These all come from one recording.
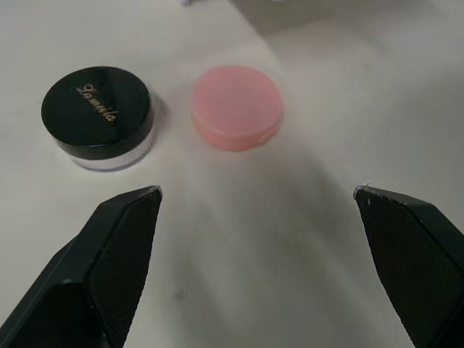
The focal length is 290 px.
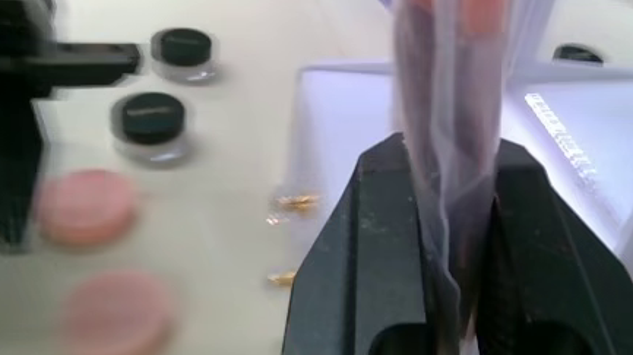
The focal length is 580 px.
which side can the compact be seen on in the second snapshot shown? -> left
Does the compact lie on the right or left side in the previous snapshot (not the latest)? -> left
